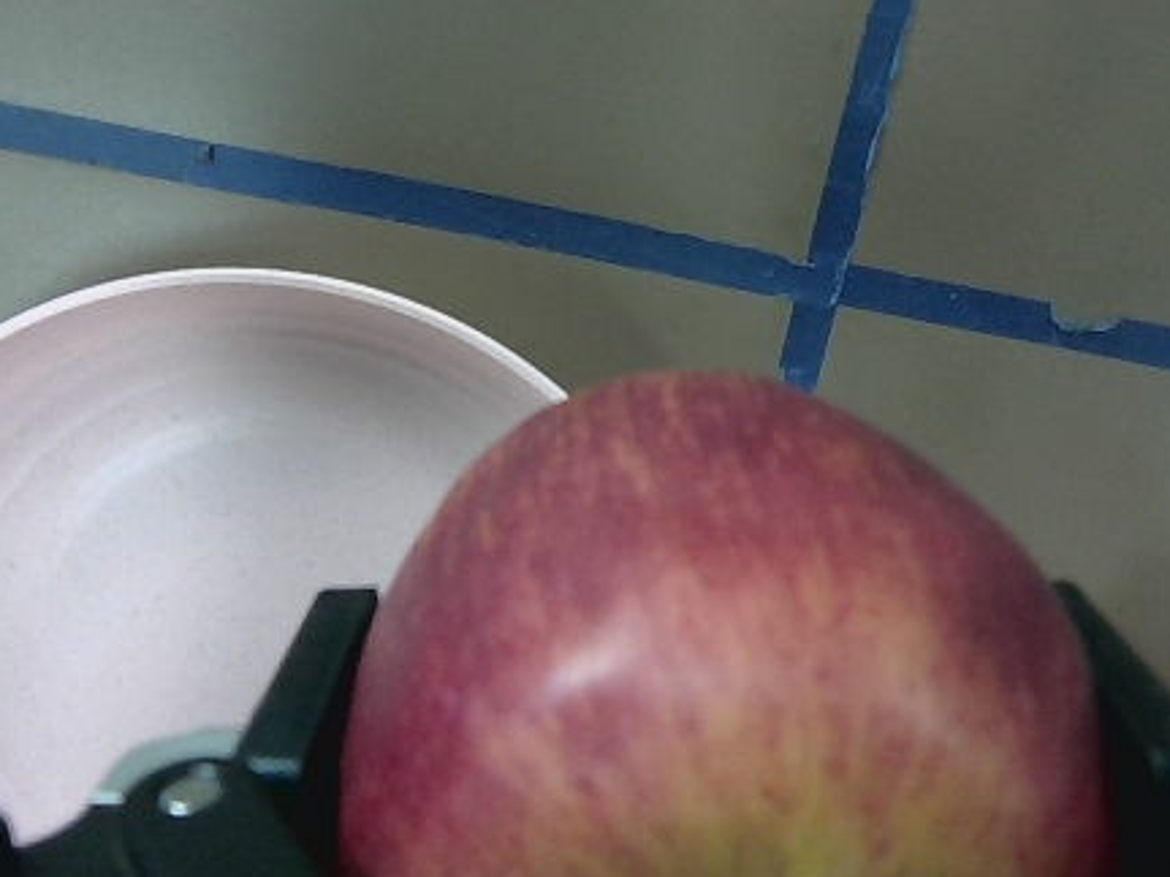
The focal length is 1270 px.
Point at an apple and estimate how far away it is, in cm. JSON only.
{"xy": [726, 712], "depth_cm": 10.2}
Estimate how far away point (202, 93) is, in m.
0.272
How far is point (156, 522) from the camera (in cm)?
28.8
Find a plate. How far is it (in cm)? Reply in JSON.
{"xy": [69, 557], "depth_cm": 28.9}
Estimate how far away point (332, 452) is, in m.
0.286
